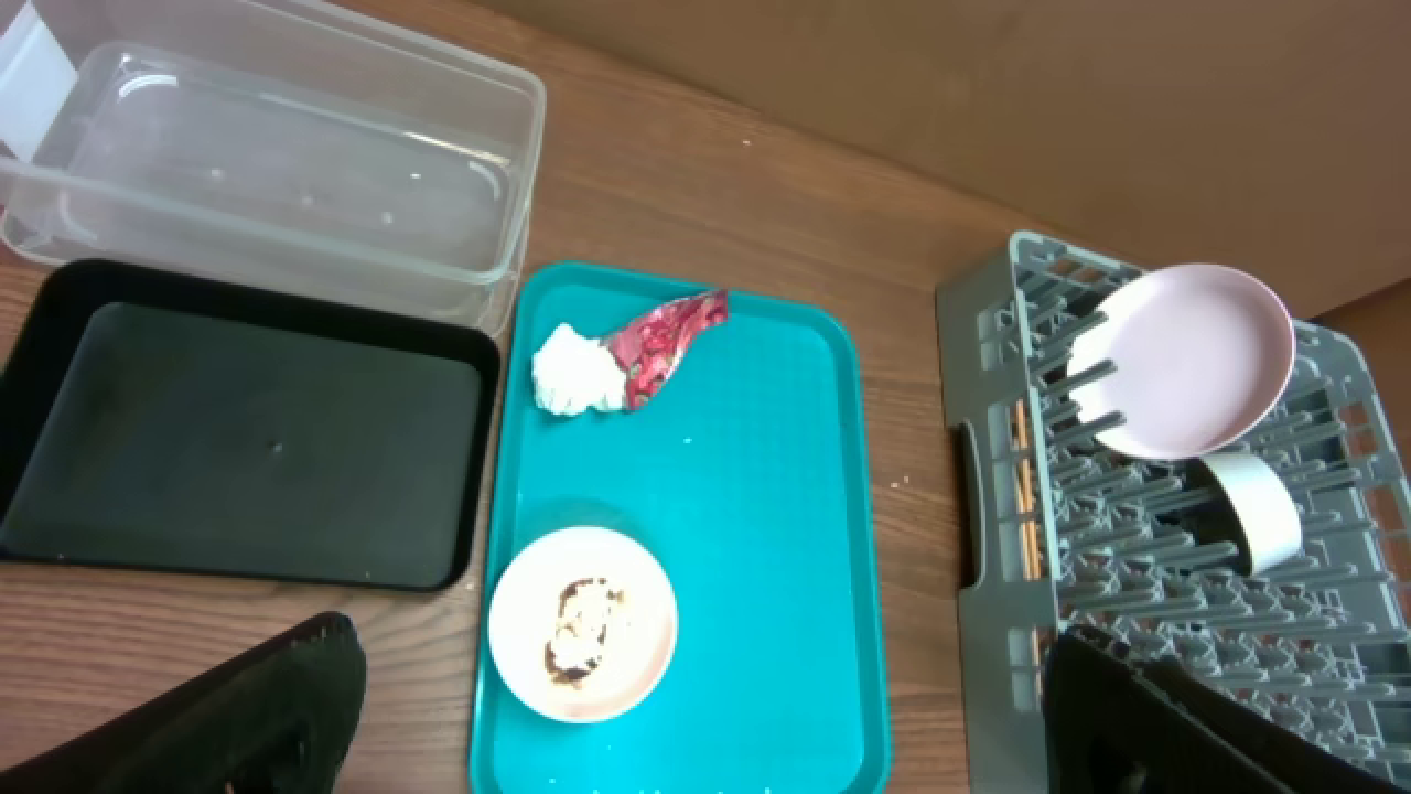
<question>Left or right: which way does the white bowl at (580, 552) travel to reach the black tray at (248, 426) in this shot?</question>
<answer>left</answer>
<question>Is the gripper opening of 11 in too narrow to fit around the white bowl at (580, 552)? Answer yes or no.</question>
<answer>no</answer>
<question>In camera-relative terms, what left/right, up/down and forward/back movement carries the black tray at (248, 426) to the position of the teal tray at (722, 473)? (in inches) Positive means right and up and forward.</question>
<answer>(12.5, -1.6, 4.3)</answer>
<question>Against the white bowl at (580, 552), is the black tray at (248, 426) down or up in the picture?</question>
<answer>up</answer>
